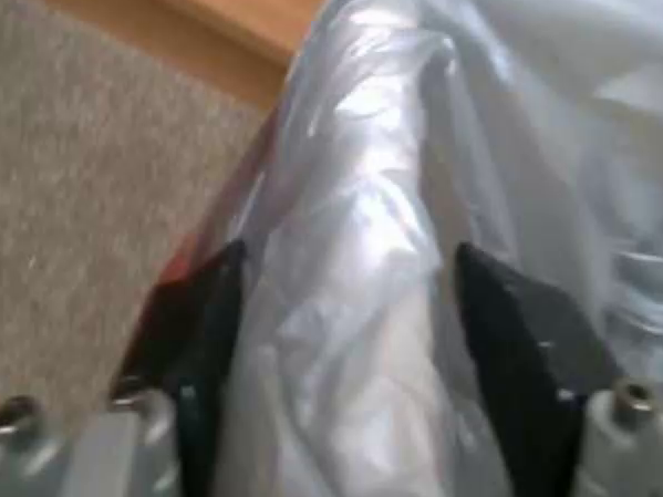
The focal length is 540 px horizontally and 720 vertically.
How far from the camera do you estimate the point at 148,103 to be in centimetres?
40.4

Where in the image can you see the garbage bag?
(400, 246)

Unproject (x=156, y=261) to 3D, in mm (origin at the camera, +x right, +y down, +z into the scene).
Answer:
(-121, 7, 369)

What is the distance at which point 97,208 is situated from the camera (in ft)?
1.199

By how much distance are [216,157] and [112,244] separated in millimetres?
93

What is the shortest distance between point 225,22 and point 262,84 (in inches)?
2.00

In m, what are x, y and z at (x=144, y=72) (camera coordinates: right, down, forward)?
(-0.143, -0.101, 0.412)

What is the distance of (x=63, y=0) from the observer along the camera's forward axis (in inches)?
15.32

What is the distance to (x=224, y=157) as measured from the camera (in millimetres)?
414

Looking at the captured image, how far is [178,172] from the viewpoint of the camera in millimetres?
396

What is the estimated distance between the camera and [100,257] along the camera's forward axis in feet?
1.168

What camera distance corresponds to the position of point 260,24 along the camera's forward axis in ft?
1.262

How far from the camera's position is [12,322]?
0.322 metres
